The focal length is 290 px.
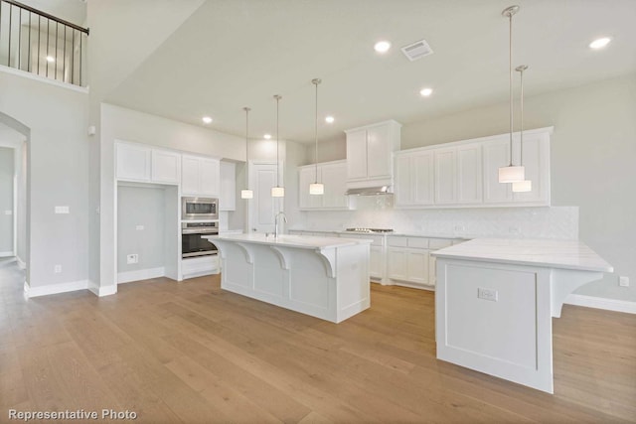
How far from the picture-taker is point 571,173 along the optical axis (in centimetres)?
392

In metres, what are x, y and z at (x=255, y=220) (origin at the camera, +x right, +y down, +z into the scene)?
(-1.36, 0.20, 6.33)

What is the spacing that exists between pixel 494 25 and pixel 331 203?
4.06 meters

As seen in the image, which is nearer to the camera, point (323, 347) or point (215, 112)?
point (323, 347)

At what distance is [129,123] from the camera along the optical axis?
15.4 ft

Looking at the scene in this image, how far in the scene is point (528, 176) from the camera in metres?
3.97

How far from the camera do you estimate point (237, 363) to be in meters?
2.37

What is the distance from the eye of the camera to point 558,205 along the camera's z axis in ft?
13.1

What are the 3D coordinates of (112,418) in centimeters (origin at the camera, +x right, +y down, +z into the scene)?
(-124, 125, 175)

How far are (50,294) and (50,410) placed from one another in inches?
138

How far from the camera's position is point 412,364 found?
2.34m

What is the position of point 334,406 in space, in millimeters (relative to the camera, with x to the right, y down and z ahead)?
(105, 1250, 1851)

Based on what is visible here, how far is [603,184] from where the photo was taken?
12.2ft

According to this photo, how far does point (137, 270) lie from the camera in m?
5.30

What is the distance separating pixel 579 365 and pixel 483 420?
1.26 metres

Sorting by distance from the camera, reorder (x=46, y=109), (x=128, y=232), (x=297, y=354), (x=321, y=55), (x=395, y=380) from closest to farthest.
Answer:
(x=395, y=380) < (x=297, y=354) < (x=321, y=55) < (x=46, y=109) < (x=128, y=232)

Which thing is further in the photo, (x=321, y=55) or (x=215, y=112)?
(x=215, y=112)

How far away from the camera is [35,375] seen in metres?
2.20

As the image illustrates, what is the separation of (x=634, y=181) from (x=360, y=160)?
370 centimetres

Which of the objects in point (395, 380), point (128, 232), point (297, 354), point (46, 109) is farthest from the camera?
point (128, 232)

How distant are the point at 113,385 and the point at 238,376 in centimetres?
88

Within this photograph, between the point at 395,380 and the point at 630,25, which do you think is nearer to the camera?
the point at 395,380

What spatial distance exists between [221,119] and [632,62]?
222 inches
